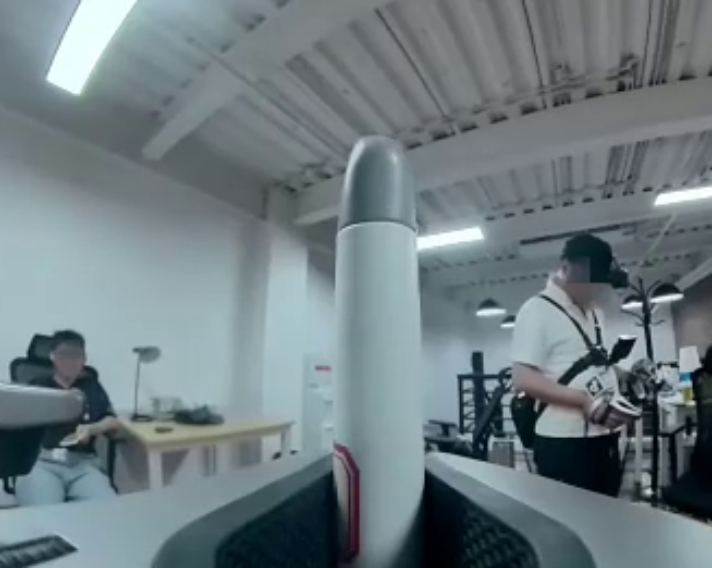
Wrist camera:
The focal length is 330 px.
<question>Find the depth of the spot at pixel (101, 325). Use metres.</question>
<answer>3.200 metres.</answer>
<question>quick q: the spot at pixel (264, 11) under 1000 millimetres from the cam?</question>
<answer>No.</answer>
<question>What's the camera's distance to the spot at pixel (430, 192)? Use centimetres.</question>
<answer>527.1 centimetres.</answer>
